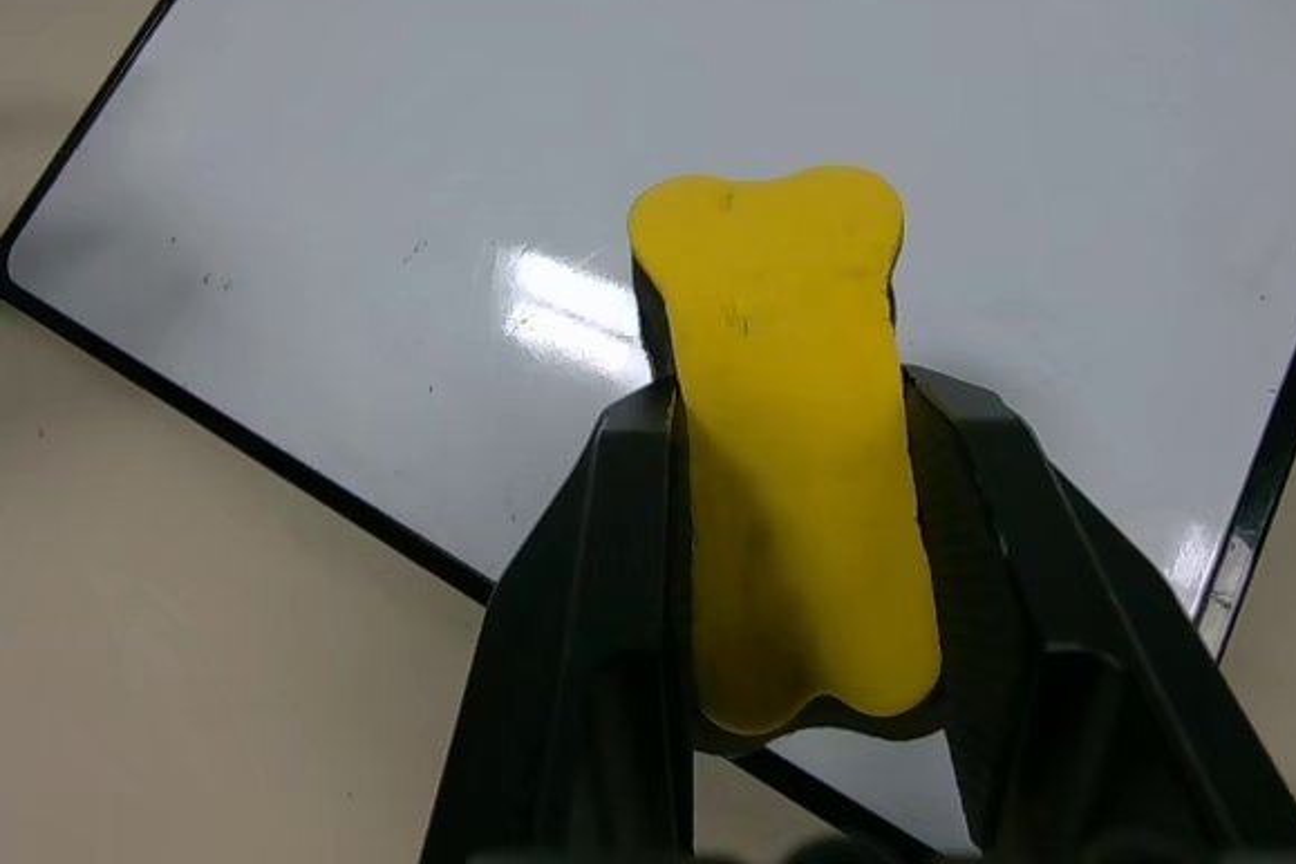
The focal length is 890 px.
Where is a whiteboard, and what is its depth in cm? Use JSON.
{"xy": [1111, 36], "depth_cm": 14.7}
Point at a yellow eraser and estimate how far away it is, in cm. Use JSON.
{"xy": [813, 600], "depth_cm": 8.9}
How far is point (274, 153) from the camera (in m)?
0.183
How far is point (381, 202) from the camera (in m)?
0.170
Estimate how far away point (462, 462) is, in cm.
14.7
